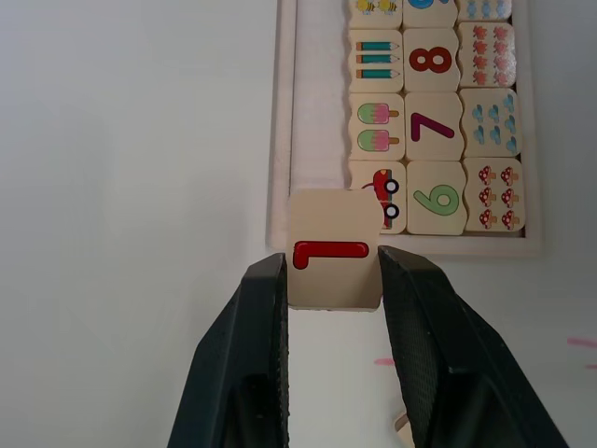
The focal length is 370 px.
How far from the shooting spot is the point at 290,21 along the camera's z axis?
0.645ft

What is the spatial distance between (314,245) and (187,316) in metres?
0.106

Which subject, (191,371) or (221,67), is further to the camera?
(221,67)

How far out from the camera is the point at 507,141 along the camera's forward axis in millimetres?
179

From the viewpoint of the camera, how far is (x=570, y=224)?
17.5 centimetres

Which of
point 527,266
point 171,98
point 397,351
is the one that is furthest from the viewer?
point 171,98

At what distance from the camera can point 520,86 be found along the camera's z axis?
18.4 cm

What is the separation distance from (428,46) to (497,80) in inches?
1.52

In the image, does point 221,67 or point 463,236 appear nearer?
point 463,236

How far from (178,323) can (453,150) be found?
158 millimetres

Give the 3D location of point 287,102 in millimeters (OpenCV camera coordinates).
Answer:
(-6, -62, 190)

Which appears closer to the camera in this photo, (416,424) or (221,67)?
(416,424)

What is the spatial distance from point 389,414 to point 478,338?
123mm

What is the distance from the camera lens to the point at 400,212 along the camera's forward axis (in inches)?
6.91

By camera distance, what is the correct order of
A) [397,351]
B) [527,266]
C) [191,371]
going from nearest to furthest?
1. [191,371]
2. [397,351]
3. [527,266]

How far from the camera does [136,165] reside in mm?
190

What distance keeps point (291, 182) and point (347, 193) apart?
0.274 feet

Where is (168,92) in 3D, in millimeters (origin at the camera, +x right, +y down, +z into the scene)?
(-70, -69, 196)

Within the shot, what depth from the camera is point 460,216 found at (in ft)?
0.572

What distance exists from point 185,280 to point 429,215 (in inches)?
4.82

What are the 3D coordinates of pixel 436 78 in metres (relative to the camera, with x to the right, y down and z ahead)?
(0.069, -0.072, 0.184)

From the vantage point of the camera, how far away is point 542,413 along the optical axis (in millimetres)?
53

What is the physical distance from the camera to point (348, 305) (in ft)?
0.327
